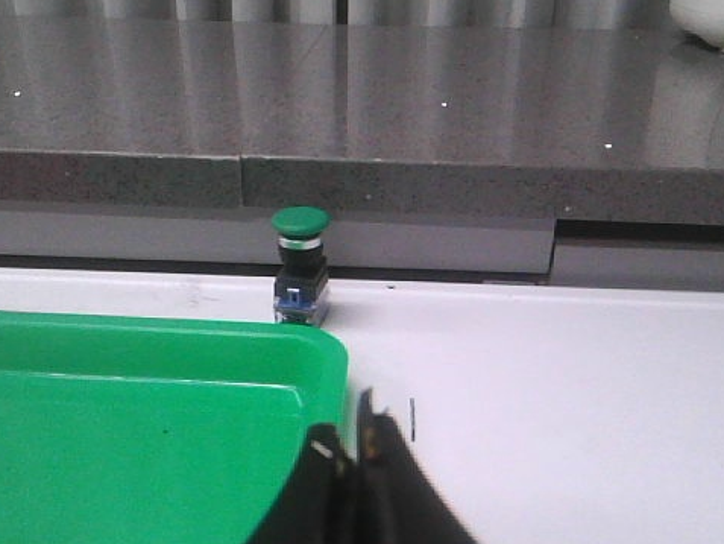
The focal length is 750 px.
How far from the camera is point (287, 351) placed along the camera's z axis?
42.7 cm

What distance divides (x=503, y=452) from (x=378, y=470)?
1.014ft

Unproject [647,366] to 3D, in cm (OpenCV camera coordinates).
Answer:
(17.3, 5.8, 46.3)

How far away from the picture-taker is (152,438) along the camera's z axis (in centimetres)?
38.6

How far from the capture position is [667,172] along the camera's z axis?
1.652ft

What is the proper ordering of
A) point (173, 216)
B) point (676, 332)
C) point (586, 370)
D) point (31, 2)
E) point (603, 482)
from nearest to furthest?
point (603, 482)
point (586, 370)
point (676, 332)
point (173, 216)
point (31, 2)

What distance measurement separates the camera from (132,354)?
1.412 feet

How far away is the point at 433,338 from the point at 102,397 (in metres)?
0.207

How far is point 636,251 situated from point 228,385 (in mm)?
311

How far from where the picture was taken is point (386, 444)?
10.2cm

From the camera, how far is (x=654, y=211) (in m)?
0.516

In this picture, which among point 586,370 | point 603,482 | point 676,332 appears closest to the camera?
point 603,482

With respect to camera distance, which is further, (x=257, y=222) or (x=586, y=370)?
(x=257, y=222)

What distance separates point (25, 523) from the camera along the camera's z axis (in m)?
0.331

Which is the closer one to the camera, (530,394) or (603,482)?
(603,482)

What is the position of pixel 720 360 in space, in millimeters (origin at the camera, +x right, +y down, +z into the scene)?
(221, 55, 472)

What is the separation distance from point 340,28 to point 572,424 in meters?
0.711

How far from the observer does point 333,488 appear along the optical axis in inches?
3.55

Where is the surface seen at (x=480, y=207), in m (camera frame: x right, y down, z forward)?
(0.082, -0.045, 0.521)

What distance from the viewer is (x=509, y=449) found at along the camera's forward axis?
390 millimetres

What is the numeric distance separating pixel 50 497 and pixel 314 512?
0.306 meters

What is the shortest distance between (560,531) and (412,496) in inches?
11.06

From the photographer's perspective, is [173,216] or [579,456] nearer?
[579,456]
